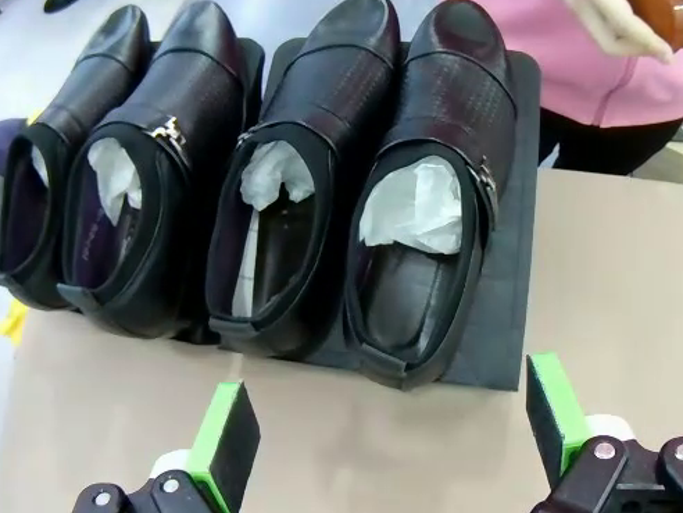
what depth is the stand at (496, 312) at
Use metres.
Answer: 0.327 m
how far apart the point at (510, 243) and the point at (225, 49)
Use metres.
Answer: 0.261 m
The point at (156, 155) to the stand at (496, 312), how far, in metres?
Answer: 0.243 m
